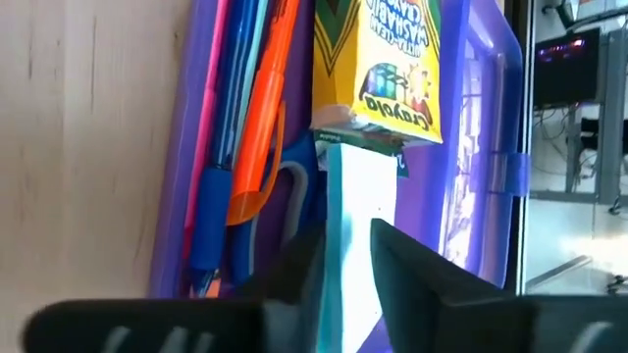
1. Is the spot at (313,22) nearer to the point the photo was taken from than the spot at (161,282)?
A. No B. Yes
A. No
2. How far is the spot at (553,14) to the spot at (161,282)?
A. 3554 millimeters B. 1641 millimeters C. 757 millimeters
A. 3554 millimeters
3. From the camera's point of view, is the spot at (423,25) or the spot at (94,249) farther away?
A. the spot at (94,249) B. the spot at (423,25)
B. the spot at (423,25)
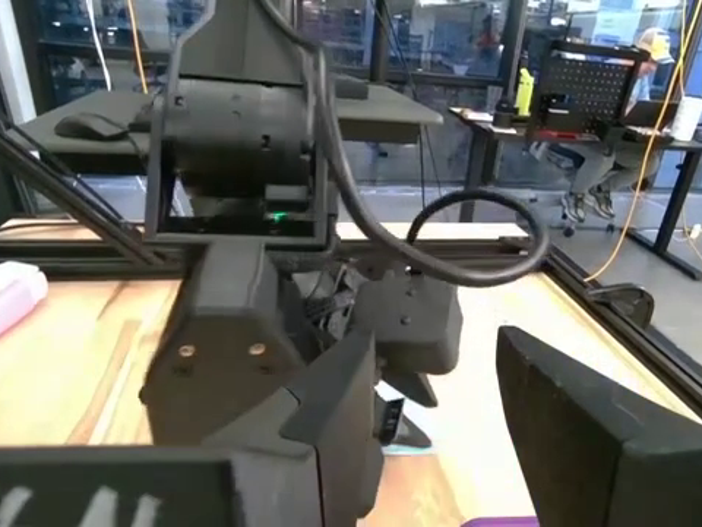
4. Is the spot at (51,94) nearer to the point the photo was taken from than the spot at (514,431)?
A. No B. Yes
A. No
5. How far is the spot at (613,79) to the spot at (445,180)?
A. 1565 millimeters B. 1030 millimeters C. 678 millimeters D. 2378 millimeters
A. 1565 millimeters
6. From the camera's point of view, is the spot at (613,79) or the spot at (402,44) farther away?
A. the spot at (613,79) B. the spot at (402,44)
B. the spot at (402,44)
